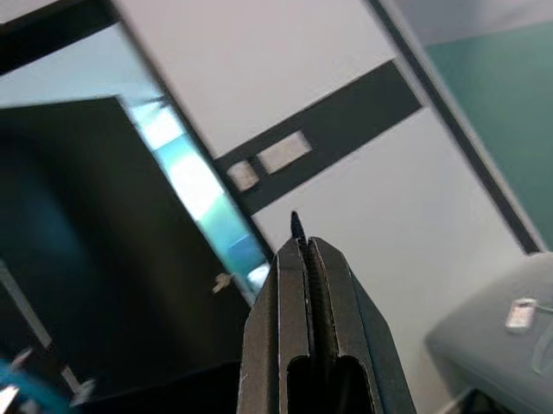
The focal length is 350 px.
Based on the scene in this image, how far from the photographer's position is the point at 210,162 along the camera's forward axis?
112.3cm

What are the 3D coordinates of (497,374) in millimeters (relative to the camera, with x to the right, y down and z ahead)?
(557, 439, 871)

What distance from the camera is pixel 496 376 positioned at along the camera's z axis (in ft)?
2.85

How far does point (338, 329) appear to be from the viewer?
0.07 metres

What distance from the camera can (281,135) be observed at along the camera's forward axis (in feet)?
3.80

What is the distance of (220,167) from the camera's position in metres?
1.12

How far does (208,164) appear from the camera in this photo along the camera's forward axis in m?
1.12

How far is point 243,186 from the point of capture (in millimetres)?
1126

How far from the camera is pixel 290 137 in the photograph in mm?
1162

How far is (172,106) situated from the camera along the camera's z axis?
112.4 cm
